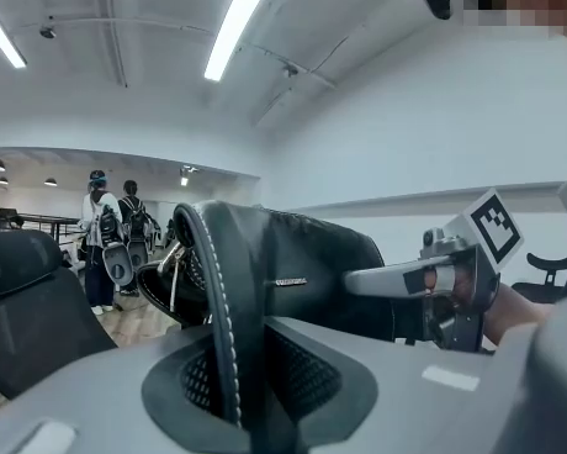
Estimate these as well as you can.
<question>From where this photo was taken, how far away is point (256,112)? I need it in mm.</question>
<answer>3113 mm</answer>
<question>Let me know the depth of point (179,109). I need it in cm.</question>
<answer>252.5 cm</answer>
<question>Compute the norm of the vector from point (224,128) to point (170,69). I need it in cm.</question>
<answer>133.9 cm</answer>
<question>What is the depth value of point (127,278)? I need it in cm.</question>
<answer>151.7 cm</answer>
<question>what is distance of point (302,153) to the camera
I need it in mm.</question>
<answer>2644 mm</answer>
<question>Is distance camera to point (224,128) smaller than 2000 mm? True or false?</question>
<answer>false</answer>
